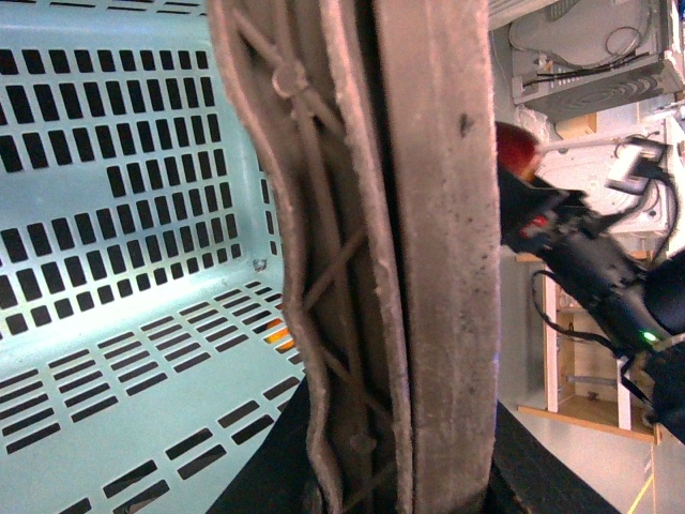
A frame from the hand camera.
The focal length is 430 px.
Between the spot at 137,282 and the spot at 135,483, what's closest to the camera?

The spot at 135,483

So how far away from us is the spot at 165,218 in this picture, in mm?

324 millimetres

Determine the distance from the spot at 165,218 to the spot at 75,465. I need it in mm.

176 millimetres

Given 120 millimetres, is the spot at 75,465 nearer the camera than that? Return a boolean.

False

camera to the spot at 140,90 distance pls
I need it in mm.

288 millimetres

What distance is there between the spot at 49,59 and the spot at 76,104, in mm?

27 millimetres

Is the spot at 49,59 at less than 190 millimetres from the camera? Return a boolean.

False

